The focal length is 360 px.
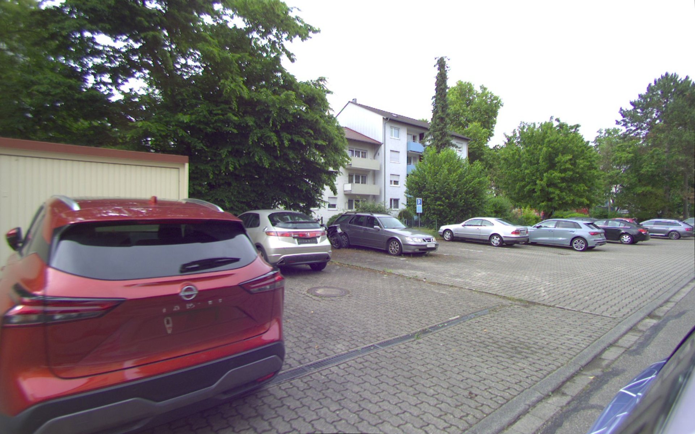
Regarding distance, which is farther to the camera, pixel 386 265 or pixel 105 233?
pixel 386 265

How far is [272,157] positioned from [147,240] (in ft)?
36.6

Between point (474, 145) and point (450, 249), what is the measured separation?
55.8 meters

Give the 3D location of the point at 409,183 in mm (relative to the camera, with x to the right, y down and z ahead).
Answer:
(4231, -1816, 22938)

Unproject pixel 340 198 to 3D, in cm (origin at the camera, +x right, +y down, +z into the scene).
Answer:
(-28, -148, 3938)

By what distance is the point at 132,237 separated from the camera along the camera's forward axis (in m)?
2.22

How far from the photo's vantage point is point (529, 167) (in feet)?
103

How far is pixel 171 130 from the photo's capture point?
1030 cm

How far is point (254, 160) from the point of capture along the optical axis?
11979 millimetres

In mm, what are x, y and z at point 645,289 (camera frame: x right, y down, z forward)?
(6185, 1518, 7341)

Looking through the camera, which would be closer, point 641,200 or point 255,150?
point 255,150

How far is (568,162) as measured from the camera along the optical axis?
2984 cm

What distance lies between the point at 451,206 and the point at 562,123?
17.7 meters

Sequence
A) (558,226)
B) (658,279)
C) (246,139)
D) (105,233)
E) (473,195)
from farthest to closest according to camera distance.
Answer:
1. (473,195)
2. (558,226)
3. (246,139)
4. (658,279)
5. (105,233)

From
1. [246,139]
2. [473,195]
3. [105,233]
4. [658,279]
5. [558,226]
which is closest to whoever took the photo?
[105,233]

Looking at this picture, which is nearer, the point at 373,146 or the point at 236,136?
the point at 236,136

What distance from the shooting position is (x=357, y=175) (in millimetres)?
41687

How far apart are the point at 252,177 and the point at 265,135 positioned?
2481 millimetres

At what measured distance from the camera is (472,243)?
58.9ft

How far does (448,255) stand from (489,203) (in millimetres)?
12141

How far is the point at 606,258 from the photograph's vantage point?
43.5ft

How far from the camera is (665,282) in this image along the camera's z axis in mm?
8388

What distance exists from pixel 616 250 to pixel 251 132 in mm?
16746
